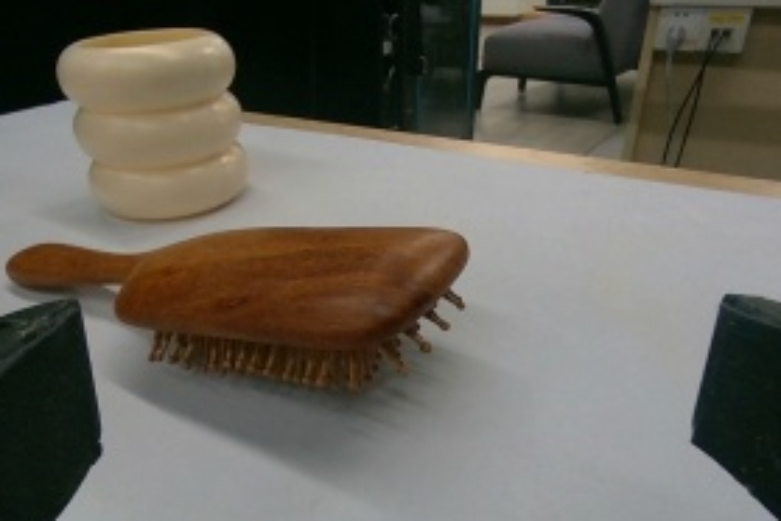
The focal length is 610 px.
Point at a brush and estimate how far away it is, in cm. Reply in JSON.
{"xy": [300, 292], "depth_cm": 19.1}
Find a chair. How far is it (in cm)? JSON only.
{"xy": [555, 40], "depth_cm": 306.0}
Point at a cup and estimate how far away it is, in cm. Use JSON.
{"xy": [152, 121], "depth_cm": 34.4}
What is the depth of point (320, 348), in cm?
18.4
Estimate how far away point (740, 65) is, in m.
1.257
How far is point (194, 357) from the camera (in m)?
0.226
